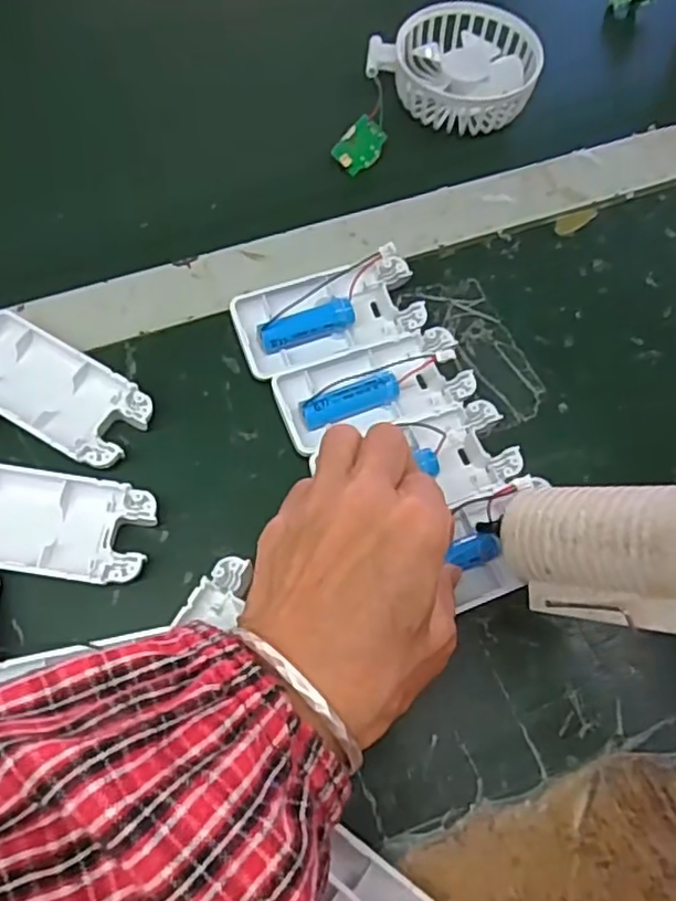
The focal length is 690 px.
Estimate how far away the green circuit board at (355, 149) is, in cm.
41.7
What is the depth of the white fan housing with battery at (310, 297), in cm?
35.2
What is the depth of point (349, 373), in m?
0.33
